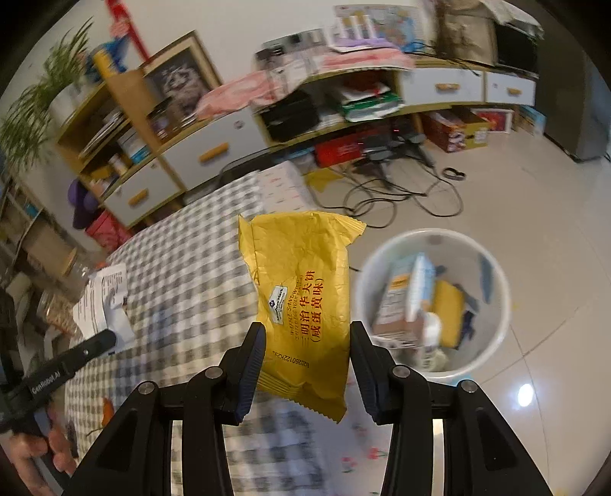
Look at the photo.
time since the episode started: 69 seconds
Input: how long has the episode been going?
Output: 69 seconds
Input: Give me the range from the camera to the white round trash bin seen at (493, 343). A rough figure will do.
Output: 173 millimeters
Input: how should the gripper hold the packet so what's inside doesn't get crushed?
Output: gently, with a light squeeze
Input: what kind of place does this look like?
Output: it looks like a cluttered room in a home, with a checkered tablecloth and a shiny tiled floor.
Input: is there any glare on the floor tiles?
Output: yes, a bright spot at the lower right
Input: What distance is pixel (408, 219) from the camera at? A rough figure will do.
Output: 668 millimeters
